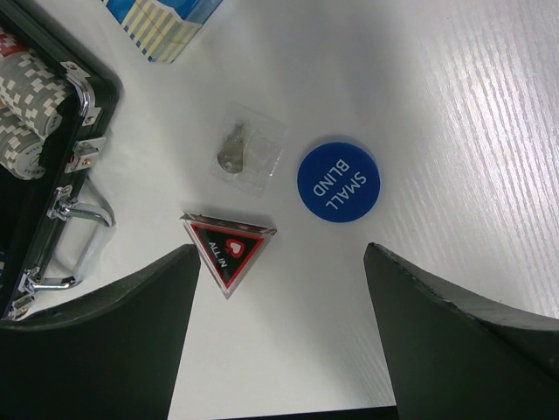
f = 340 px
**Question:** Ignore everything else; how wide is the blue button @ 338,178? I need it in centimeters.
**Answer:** 4.8 centimeters

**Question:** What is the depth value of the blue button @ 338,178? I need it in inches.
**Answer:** 7.8 inches

